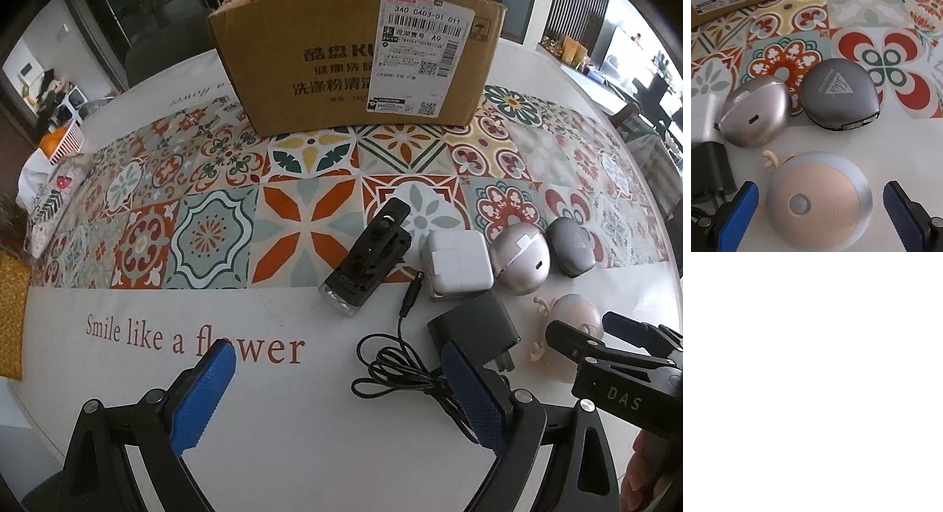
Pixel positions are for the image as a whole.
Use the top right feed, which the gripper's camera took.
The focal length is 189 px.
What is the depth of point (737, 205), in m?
0.087
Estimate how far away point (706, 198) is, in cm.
12.4
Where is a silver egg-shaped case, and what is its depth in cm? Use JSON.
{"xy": [756, 112], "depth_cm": 12.7}
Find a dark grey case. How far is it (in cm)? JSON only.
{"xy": [839, 97], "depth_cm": 12.3}
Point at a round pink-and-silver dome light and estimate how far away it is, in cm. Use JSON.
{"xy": [818, 192], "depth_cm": 10.5}
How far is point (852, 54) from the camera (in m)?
0.159
